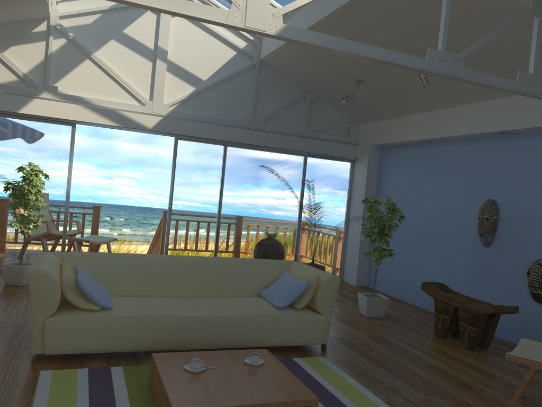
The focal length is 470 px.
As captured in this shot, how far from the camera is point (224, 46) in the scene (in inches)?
266

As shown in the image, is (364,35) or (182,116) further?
(182,116)

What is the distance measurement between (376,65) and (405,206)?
2.11m

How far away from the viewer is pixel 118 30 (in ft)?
20.4

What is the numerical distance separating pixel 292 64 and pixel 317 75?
0.38m

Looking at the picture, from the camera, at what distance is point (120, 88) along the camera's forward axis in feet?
20.5

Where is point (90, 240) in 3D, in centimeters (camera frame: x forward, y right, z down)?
(654, -252, 52)

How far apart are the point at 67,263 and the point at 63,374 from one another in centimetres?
88

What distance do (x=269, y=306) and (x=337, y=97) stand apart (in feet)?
13.1

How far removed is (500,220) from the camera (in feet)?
16.9

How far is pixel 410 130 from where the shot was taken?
6.38 metres

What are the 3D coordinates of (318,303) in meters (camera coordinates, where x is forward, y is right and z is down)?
(3.99, 0.41, 0.85)

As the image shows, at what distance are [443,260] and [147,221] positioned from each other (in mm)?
8930

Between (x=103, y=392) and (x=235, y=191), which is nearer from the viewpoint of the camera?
(x=103, y=392)

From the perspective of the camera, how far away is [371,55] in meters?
3.04

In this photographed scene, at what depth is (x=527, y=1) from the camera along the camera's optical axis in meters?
3.59

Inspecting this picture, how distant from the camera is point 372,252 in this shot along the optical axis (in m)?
5.45

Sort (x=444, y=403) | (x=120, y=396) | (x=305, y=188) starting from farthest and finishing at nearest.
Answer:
(x=305, y=188), (x=444, y=403), (x=120, y=396)

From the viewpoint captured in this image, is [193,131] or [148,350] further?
[193,131]

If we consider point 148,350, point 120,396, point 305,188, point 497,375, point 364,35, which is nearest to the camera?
point 120,396

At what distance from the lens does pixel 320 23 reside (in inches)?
205

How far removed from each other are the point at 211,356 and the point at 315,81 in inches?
186

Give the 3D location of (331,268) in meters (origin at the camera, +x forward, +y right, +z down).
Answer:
(7.63, 0.99, 1.05)
